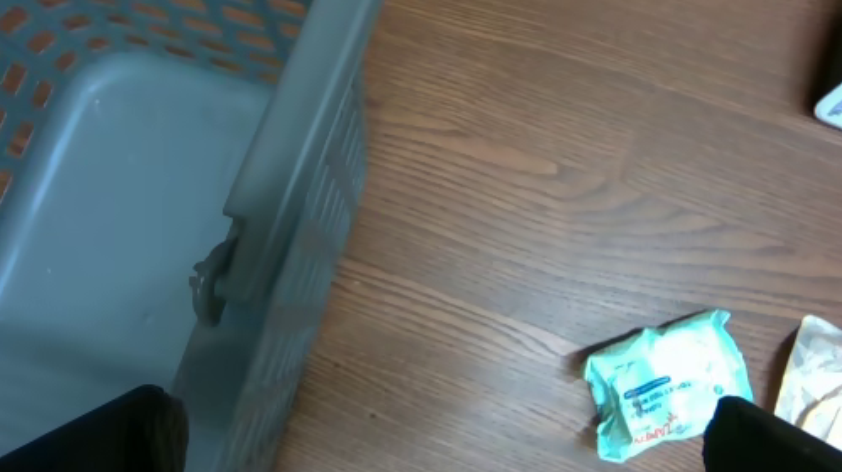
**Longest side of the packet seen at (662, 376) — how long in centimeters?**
10.5 cm.

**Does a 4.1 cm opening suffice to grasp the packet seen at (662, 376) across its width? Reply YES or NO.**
NO.

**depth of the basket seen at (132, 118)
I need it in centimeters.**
40.0 cm.

